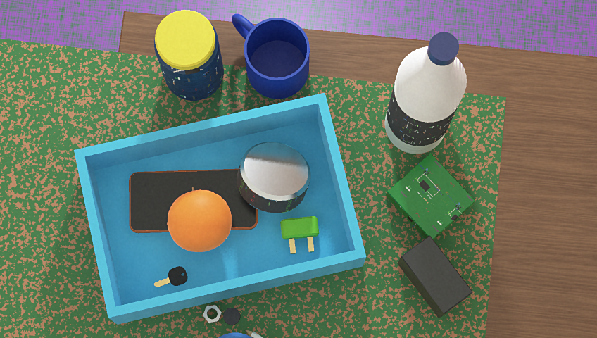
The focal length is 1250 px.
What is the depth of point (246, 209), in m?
1.497
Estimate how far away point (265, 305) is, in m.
1.483
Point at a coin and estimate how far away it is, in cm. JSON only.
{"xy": [231, 316], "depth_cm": 147.8}
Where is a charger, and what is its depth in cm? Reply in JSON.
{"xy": [300, 231], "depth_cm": 148.3}
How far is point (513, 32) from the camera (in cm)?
222.0
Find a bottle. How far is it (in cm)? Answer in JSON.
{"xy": [426, 95], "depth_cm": 132.0}
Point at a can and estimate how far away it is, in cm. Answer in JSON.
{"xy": [273, 177], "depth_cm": 145.9}
